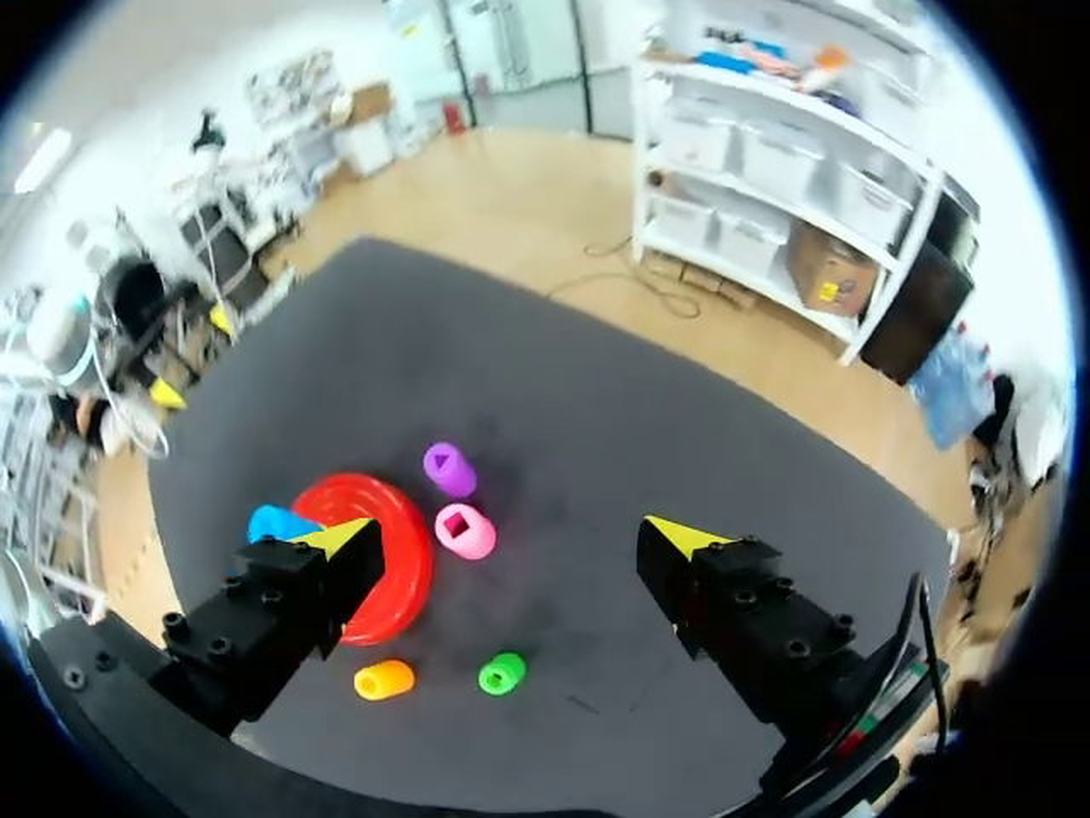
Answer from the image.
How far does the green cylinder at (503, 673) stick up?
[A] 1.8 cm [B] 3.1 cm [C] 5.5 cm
C
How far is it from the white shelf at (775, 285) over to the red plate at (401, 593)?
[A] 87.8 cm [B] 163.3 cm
B
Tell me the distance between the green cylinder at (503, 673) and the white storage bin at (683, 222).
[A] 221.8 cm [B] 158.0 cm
B
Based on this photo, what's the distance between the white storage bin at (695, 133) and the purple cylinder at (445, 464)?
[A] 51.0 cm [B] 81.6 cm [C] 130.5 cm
C
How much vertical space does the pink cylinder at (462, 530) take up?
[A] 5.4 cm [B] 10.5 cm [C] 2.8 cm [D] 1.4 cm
A
